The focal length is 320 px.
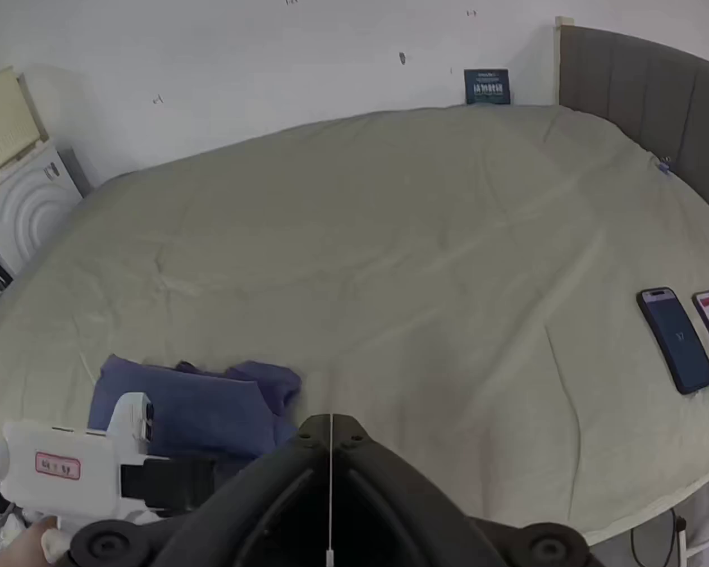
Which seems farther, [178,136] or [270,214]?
[178,136]

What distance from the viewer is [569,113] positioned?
76.3 centimetres

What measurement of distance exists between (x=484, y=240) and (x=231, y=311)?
36.9 cm

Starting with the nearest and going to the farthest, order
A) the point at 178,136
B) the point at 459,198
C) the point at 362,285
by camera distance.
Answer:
the point at 362,285, the point at 459,198, the point at 178,136

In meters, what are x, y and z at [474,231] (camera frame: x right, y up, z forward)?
(0.177, 0.076, 0.449)

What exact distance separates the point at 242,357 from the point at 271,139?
889mm

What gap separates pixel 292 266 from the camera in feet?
1.503

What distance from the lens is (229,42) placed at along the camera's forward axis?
87.5 centimetres

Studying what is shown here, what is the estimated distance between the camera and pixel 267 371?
0.329 m

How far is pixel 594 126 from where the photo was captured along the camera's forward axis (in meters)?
0.648

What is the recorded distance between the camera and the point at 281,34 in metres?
0.872

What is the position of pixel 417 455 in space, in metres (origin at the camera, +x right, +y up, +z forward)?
(0.059, -0.154, 0.258)

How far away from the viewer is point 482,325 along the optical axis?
1.115ft

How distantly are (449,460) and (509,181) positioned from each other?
1.594 ft

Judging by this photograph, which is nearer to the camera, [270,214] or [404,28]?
[270,214]

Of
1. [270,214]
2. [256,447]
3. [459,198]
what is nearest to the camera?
[256,447]

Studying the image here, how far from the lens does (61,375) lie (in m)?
0.370

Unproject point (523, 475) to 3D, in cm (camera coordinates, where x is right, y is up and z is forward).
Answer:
(15.2, -16.8, 22.5)

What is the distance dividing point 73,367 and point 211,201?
473 mm

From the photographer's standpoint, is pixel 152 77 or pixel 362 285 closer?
pixel 362 285

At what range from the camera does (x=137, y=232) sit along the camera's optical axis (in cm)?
64.9

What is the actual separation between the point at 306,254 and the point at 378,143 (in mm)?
458

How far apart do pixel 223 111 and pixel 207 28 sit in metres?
0.343
